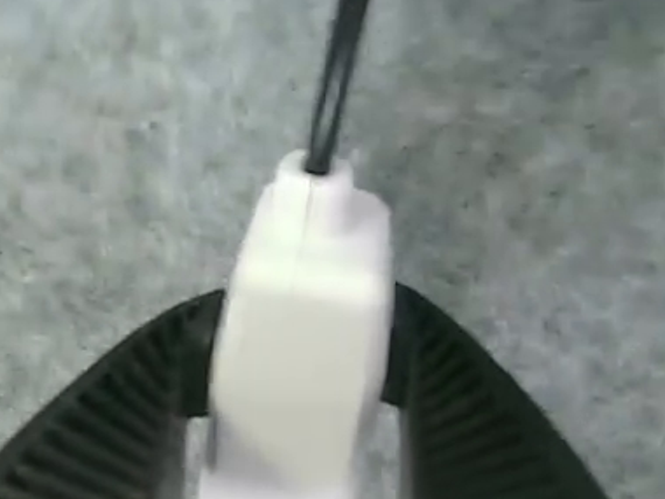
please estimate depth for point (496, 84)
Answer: 13.3 cm
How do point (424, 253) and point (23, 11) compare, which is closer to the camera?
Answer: point (23, 11)
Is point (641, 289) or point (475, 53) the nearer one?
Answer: point (475, 53)
